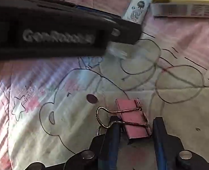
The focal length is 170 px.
Input: Calculate the distance from the pink binder clip located at 133,118 to pixel 117,57.
A: 98 mm
B: 164 mm
C: 274 mm
D: 59 mm
Output: D
Input: At what distance from the camera does the pink binder clip located at 133,118 appear?
A: 39 mm
B: 70 mm
C: 22 mm
D: 125 mm
Output: D
Input: From the camera, how far is pixel 12,105?
A: 181 mm
B: 810 mm
C: 383 mm
Output: A
Input: which one closer to camera, pixel 120,78 or pixel 205,118?
A: pixel 205,118
B: pixel 120,78
Output: A
Input: Verify: pixel 116,146 has smaller depth from the camera than pixel 133,74.
A: Yes
B: No
Output: A
Input: Give the depth of pixel 171,0 relative to the camera.
A: 626 mm
B: 370 mm
C: 129 mm
D: 218 mm
Output: C
Input: Say whether pixel 117,57 is located less than 200 mm from the camera that shot this.
A: Yes
B: No
Output: A
